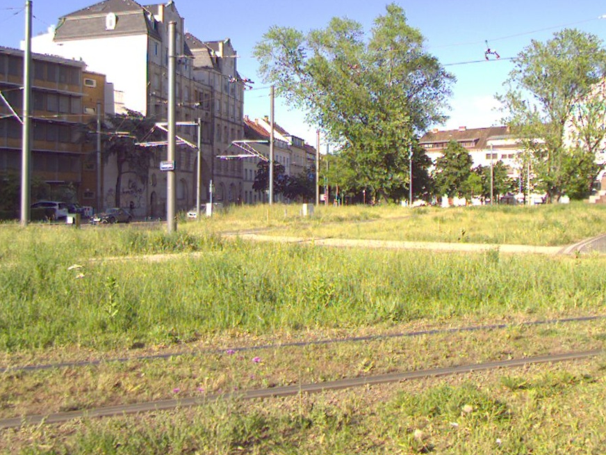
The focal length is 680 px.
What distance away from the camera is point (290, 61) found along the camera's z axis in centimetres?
6914

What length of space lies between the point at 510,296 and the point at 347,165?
5211cm

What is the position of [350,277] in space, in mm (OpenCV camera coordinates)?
(764, 778, 11363)

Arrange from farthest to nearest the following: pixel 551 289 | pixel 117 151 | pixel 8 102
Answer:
pixel 117 151 → pixel 8 102 → pixel 551 289

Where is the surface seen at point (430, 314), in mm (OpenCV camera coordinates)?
(1596, 1039, 8887)

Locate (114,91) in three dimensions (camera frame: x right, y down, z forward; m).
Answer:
(-21.75, -15.05, 76.62)

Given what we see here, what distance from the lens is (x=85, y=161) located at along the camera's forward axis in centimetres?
7721

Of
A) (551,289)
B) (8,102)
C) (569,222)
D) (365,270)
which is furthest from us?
(8,102)

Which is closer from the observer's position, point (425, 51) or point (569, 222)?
point (569, 222)

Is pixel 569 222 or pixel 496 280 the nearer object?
pixel 496 280

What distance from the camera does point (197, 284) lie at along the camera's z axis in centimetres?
934

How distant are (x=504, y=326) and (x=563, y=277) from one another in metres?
4.50

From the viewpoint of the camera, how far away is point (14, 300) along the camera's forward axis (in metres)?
8.67

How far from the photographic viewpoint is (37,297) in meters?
8.54

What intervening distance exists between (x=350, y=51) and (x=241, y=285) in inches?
2309

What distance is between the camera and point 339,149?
7099 cm

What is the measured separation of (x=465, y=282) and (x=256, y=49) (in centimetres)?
6337

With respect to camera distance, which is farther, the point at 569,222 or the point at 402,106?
the point at 402,106

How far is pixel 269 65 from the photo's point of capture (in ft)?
235

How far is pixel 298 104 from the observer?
2827 inches

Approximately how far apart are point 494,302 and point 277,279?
3007 millimetres

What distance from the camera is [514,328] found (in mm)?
8073

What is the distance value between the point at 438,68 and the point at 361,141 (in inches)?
521
